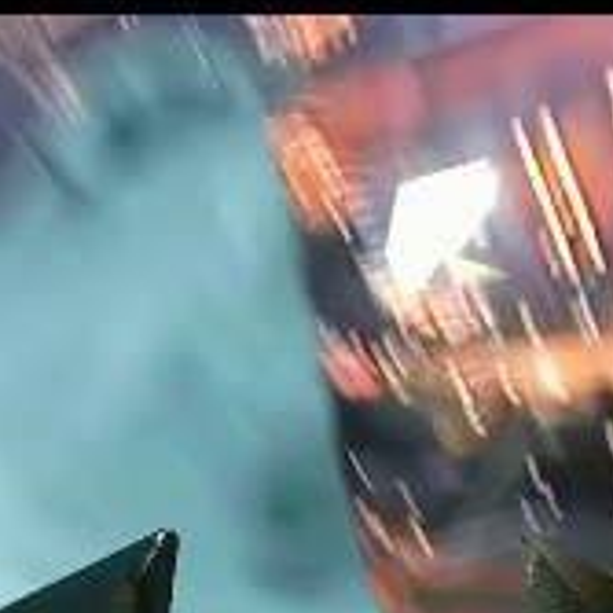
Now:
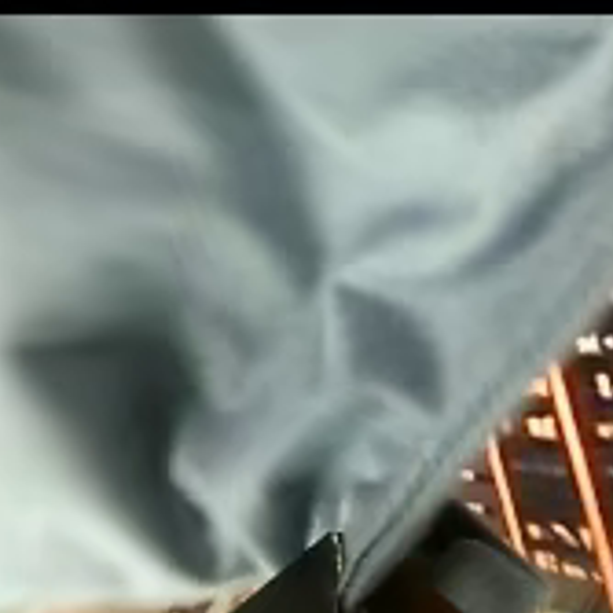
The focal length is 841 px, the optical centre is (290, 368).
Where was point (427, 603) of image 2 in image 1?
on the gripper
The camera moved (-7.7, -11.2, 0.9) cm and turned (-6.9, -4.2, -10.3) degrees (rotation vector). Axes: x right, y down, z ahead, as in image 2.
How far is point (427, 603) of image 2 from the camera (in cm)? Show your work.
Match in image 1: it moves with the camera, so can't triangulate
Estimated depth ~ 12.4 cm
